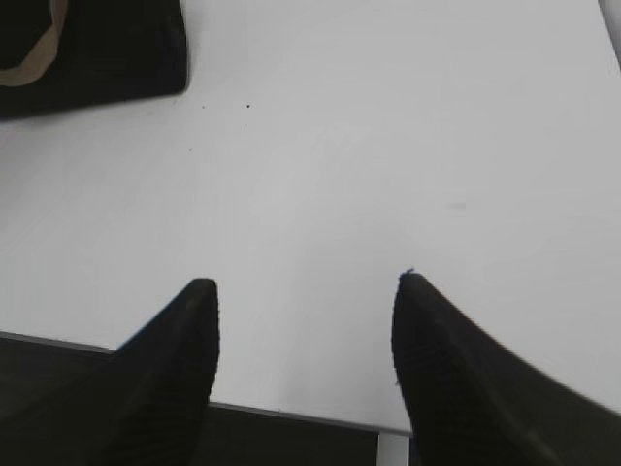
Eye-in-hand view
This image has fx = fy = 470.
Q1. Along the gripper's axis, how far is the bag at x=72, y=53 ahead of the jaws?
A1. Around 31.3 centimeters forward.

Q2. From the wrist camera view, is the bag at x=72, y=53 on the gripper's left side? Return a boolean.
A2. true

